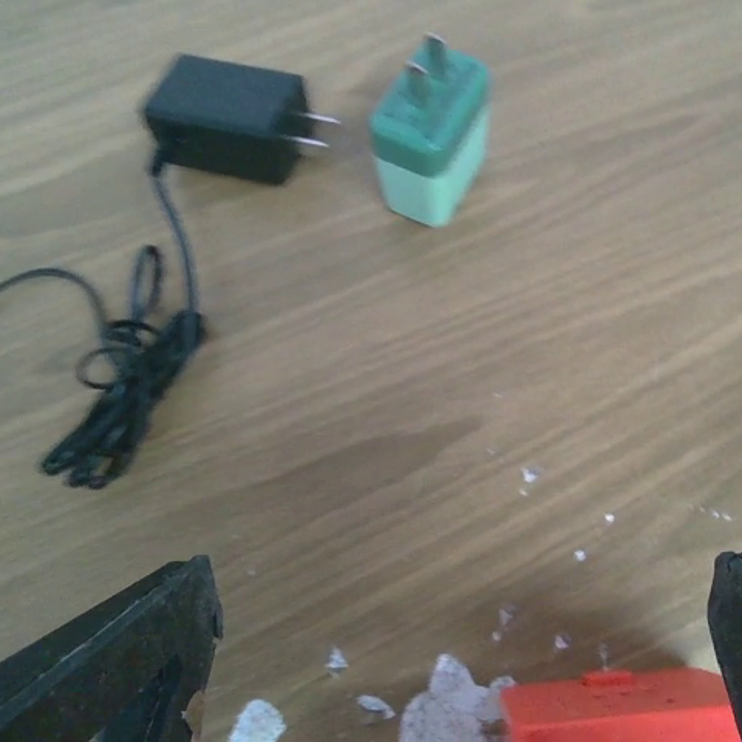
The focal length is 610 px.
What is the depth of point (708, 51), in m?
0.254
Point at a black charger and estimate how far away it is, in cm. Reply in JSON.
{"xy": [224, 116], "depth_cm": 20.6}
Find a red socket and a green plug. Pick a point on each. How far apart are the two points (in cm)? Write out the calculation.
Red socket: at (617, 704), depth ≈ 13.4 cm
Green plug: at (432, 139), depth ≈ 18.5 cm
Offset in the image plane ≈ 15.2 cm
Depth offset = 18.5 − 13.4 = 5.1 cm
Distance = √(offset in the image plane² + depth offset²) = √(15.2² + 5.1²) = 16.0 cm
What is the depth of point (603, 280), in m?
0.219
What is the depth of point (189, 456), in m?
0.198
